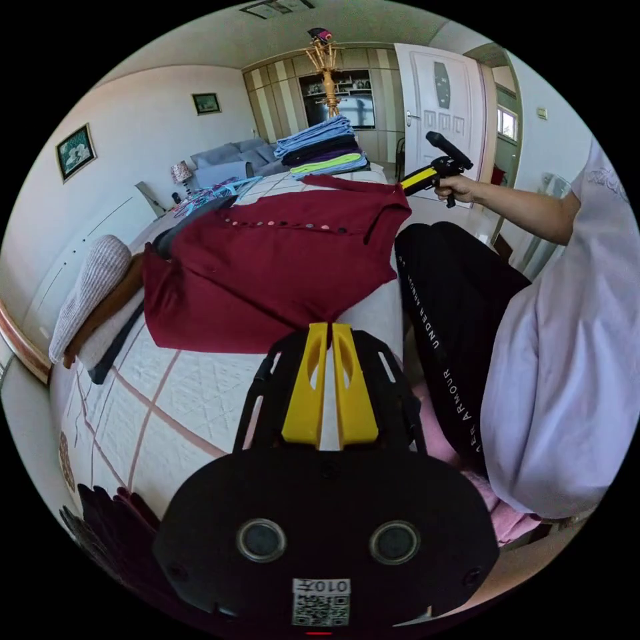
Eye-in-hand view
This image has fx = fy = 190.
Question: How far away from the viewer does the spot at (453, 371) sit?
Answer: 10.1 in

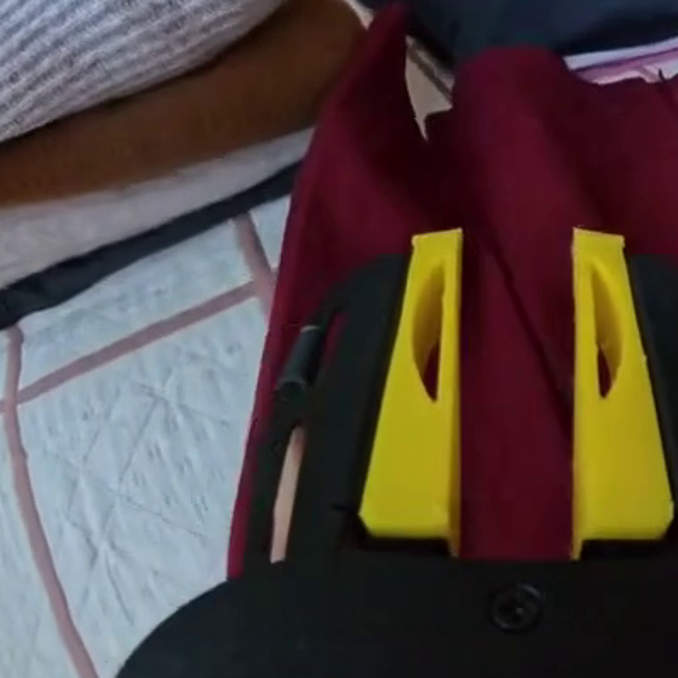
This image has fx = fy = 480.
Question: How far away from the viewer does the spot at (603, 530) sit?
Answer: 2.3 in

